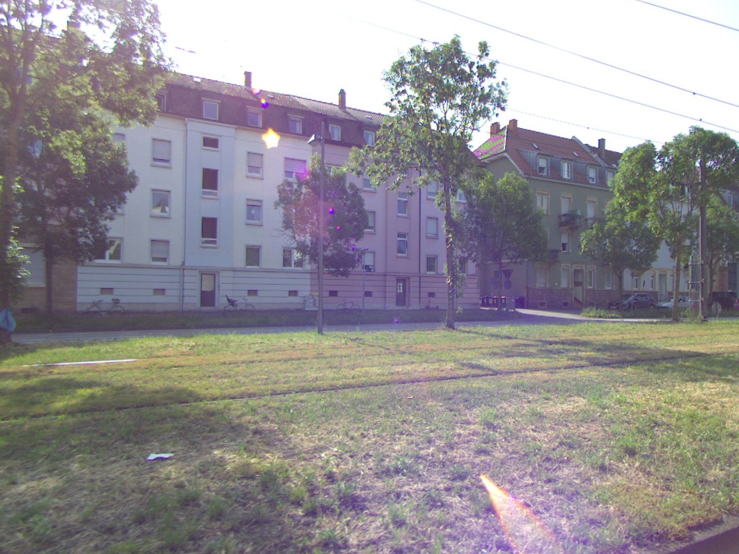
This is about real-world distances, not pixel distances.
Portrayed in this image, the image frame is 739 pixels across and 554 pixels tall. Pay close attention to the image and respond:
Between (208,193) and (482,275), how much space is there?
2962 cm

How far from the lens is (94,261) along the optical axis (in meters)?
30.4

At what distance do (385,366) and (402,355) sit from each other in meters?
1.63

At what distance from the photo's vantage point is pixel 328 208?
86.2 feet

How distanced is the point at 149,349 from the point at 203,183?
29.9 metres

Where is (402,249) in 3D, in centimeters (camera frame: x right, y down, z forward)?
(264, -212, 4073)

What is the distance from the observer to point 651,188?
22.0m

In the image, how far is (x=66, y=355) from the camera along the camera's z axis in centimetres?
986

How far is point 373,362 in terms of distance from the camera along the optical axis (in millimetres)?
8608

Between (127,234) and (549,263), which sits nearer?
(127,234)

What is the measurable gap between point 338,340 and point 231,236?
78.0 ft

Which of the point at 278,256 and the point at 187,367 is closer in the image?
the point at 187,367

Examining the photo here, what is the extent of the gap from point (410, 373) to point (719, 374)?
4.66 metres

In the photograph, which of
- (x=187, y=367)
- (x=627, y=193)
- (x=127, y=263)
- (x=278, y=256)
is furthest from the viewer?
(x=278, y=256)

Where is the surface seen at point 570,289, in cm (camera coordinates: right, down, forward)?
(2017, 123, 5016)

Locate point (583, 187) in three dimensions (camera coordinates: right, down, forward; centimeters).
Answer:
(2203, -879, 5135)

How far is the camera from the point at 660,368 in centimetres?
804

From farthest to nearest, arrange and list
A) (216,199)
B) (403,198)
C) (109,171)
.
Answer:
(403,198) > (216,199) > (109,171)

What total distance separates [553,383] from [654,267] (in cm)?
5852

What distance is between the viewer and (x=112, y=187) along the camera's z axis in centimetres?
2297

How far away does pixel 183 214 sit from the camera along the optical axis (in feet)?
107

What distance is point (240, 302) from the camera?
113 feet

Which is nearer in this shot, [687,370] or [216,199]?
[687,370]
